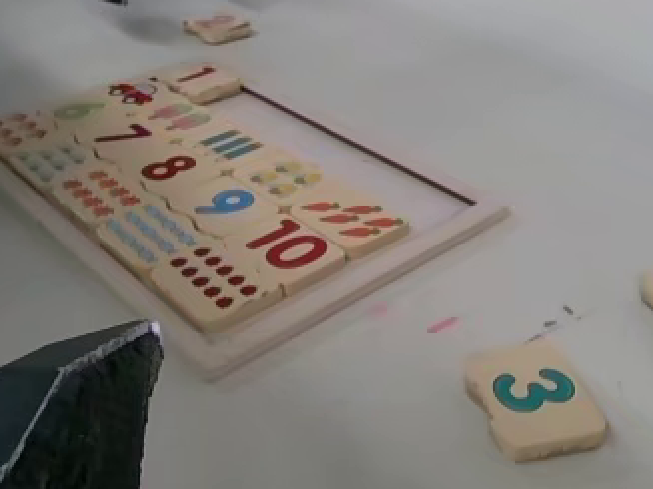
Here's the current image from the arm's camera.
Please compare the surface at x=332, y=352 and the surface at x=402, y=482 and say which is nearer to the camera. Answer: The surface at x=402, y=482
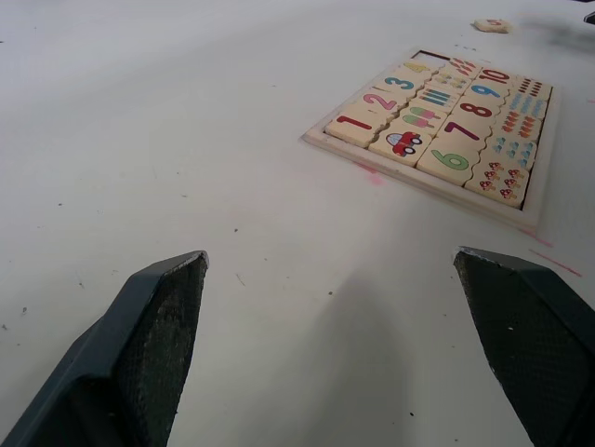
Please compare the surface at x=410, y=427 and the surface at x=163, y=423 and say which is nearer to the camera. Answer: The surface at x=163, y=423
